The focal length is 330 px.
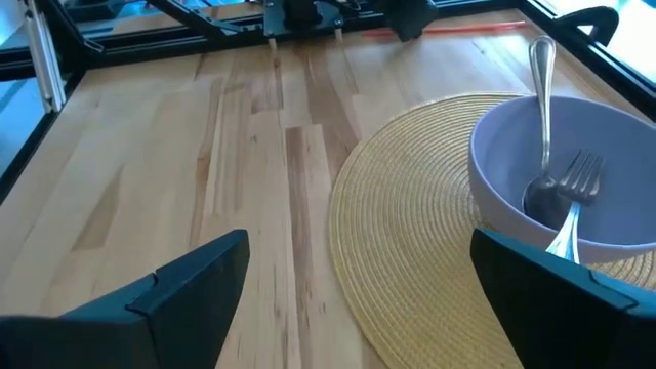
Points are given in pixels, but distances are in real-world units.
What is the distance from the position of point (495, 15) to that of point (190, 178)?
53.3 cm

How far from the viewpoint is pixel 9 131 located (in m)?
0.42

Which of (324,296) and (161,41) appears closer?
(324,296)

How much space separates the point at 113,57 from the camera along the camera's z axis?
0.52 m

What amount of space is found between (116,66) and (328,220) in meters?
0.47

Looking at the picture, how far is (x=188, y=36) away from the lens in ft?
1.78

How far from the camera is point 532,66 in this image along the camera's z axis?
287 millimetres

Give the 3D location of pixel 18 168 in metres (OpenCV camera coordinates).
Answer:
(-0.366, -0.020, 0.384)

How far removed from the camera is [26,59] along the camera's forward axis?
502 mm

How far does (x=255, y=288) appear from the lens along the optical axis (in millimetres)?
272

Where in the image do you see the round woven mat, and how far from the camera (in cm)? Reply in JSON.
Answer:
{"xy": [411, 214], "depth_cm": 30.5}

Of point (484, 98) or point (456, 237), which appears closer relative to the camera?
point (456, 237)

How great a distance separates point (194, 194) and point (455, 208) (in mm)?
259

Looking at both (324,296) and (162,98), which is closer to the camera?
(324,296)

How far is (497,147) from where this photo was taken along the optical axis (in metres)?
0.29

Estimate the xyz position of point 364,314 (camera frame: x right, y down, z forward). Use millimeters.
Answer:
(24, 97, 250)

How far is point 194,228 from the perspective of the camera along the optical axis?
12.47 inches

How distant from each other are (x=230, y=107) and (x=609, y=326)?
43.8 cm
